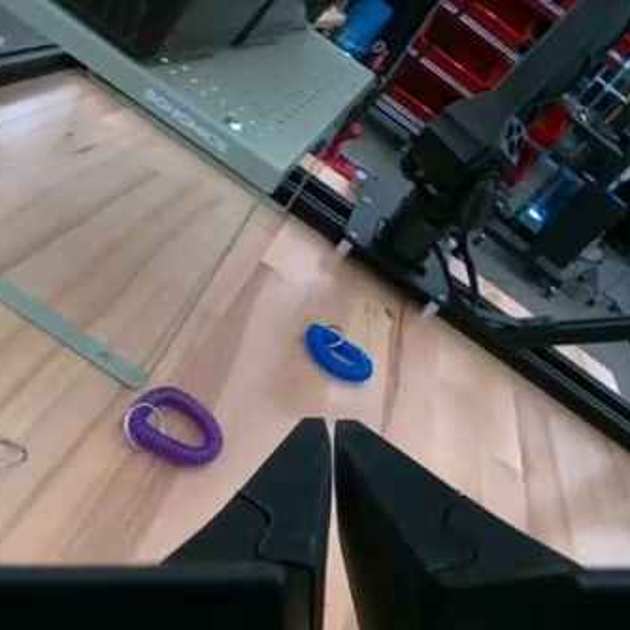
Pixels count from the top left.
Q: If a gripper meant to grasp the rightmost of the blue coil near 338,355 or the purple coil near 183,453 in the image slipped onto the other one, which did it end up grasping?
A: The purple coil
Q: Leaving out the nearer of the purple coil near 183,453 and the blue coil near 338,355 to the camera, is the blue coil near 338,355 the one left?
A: Yes
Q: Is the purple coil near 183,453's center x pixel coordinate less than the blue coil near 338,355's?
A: Yes
